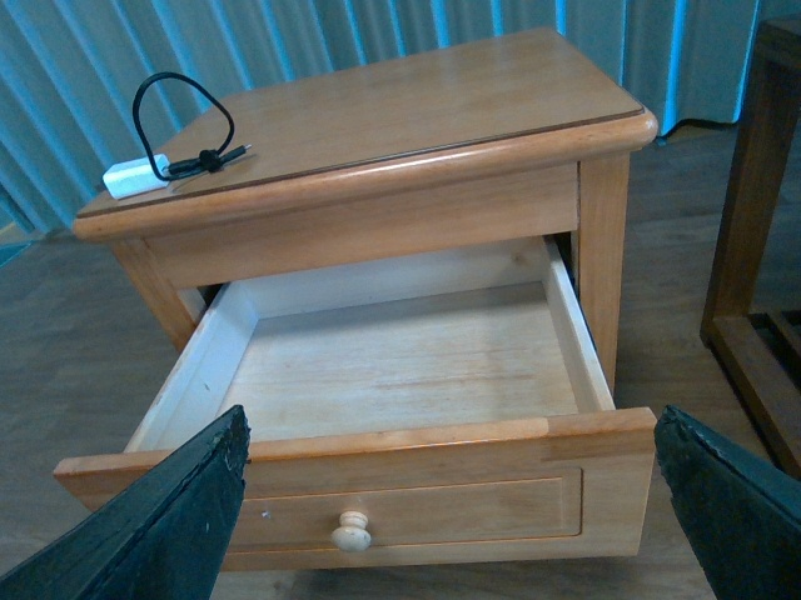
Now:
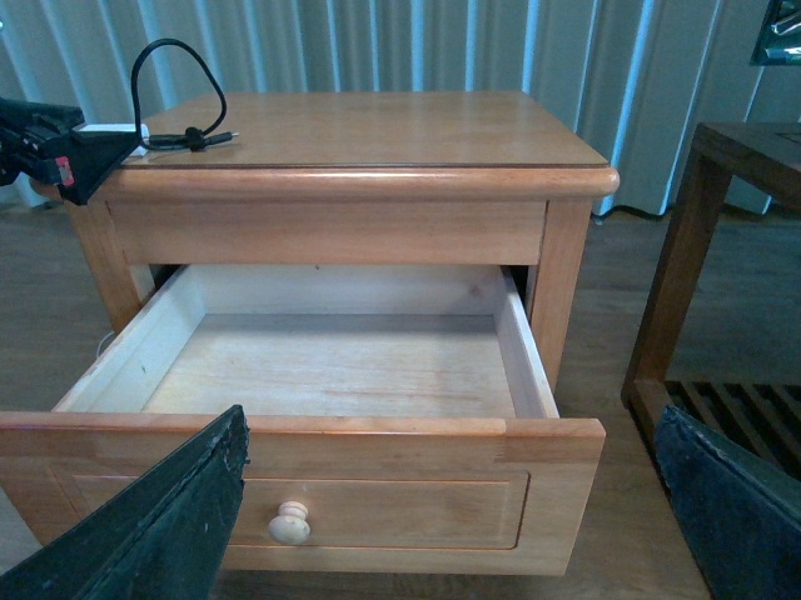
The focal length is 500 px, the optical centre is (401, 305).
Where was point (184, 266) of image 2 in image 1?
[227, 284]
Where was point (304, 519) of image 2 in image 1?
[364, 527]
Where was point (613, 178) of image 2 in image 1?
[650, 124]
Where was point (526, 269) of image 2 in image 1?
[568, 234]
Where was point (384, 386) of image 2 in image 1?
[436, 374]
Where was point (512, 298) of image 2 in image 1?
[556, 267]
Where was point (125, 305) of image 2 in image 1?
[182, 327]
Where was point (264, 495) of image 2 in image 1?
[324, 508]
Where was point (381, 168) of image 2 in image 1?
[394, 159]
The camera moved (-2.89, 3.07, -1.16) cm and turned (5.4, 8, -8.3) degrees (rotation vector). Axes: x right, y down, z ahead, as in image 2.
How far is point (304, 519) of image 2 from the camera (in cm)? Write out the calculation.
In image 1: (364, 527)
Lens distortion: small
Without the rotation = (364, 527) rotated by (-5.4, -8, 8.3) degrees = (251, 579)
Shift in y = 579 - 519 = 60 px
Pixels from centre = 579 - 305 = 274 px
Depth = (focal length * move down - pixels from centre * move ahead) / shift = (500 * 3.07 - 274 * (-1.16)) / 60 = (1535 - (-317.84)) / 60 = 1852.84 / 60 = 30.9 cm
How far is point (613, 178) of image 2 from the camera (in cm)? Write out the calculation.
In image 1: (650, 124)
Lens distortion: small
Without the rotation = (650, 124) rotated by (-5.4, -8, 8.3) degrees = (581, 214)
Shift in y = 214 - 178 = 36 px
Pixels from centre = 214 - 305 = -91 px
Depth = (focal length * move down - pixels from centre * move ahead) / shift = (500 * 3.07 - (-91) * (-1.16)) / 36 = (1535 - 105.56) / 36 = 1429.44 / 36 = 39.7 cm
